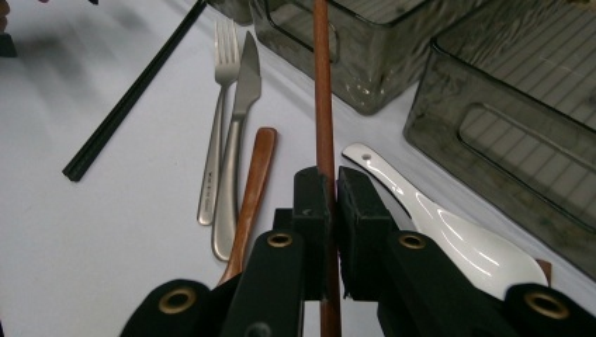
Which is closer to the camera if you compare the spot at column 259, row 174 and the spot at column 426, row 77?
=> The nearer one is the spot at column 426, row 77.
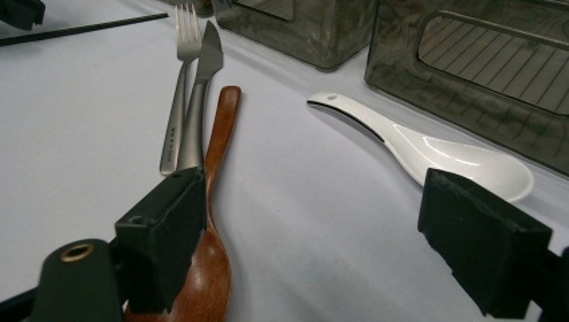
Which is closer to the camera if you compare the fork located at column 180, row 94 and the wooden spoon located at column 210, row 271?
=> The nearer one is the wooden spoon.
